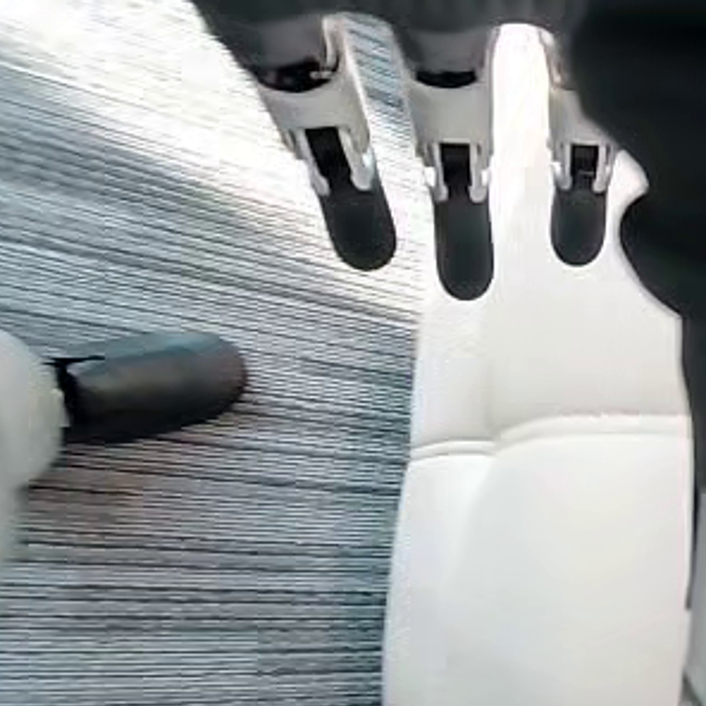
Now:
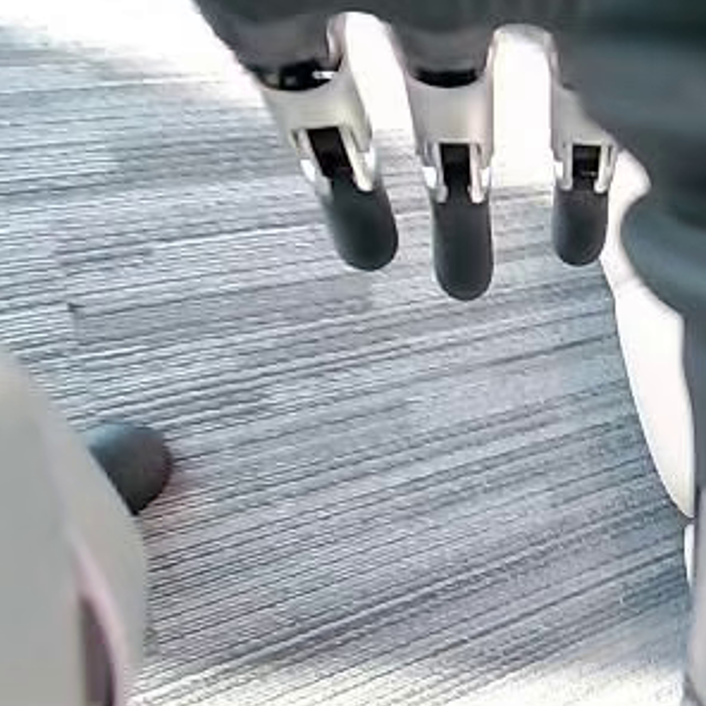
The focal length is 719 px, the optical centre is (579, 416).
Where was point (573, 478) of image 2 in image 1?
[300, 641]
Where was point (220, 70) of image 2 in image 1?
[76, 75]
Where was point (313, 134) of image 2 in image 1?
on the gripper
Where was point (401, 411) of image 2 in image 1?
[113, 499]
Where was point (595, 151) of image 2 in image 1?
on the gripper
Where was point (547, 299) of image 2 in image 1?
[356, 429]
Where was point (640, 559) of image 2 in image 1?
out of view
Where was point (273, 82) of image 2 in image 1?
on the gripper
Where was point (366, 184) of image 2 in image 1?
on the gripper
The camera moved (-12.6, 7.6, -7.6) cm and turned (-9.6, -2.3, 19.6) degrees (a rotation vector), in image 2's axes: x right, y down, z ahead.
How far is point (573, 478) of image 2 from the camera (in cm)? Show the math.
Match in image 1: (300, 641)
Lens distortion: small
Corrected for the turn = (300, 641) rotated by (9.6, 2.3, -19.6) degrees = (410, 584)
Parallax in x = 410 − 573 = -163 px
Pixels from centre = 410 − 579 = -169 px
Depth = (focal length × move right − pixels from centre × move ahead) ÷ parallax = (719 × (-12.6) − (-169) × (-7.6)) ÷ (-163) = (-9059.4 − 1284.4) ÷ (-163) = -10343.8 ÷ (-163) = 63.5 cm
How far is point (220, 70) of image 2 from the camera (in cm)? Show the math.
Match in image 1: (76, 75)
Lens distortion: small
Corrected for the turn = (76, 75) rotated by (9.6, 2.3, -19.6) degrees = (-27, 131)
Parallax in x = -27 − 220 = -247 px
Pixels from centre = -27 − 579 = -606 px
Depth = (focal length × move right − pixels from centre × move ahead) ÷ parallax = (719 × (-12.6) − (-606) × (-7.6)) ÷ (-247) = (-9059.4 − 4605.6) ÷ (-247) = -13665 ÷ (-247) = 55.3 cm
